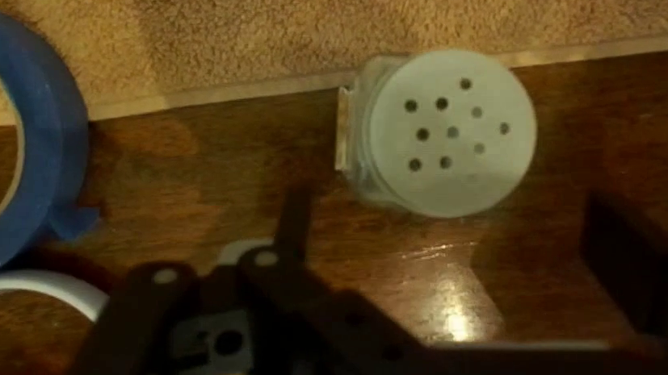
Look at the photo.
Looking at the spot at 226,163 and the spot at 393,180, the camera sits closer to the spot at 393,180.
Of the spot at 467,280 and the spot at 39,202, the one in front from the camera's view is the spot at 39,202.
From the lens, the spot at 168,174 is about 23.8 cm away.
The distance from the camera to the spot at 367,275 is 24.4 cm.
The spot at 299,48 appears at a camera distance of 23.1 cm.
